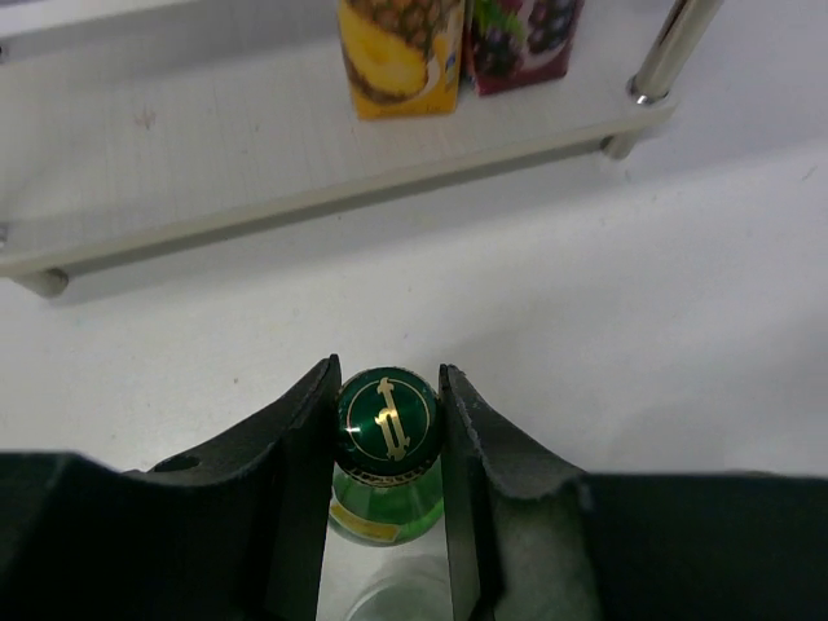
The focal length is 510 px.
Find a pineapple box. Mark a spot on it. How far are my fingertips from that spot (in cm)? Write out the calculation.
Where the fingertips would meet: at (391, 374), depth ≈ 14.9 cm
Pineapple box: at (401, 44), depth ≈ 28.5 cm
Forward = object depth - fingertip depth = 28.5 - 14.9 = 13.6 cm
Right of the fingertips ≈ 0.0 cm
Down from the fingertips ≈ -17.0 cm
Total distance = √(forward² + right² + down²) = √(13.6² + 0.0² + (-17.0)²) = 21.8 cm
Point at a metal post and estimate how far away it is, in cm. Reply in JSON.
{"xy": [688, 20], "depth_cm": 29.6}
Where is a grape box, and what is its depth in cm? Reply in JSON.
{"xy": [515, 39], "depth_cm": 31.0}
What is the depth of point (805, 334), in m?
0.36
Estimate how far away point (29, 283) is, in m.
0.36
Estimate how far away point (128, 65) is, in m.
0.37
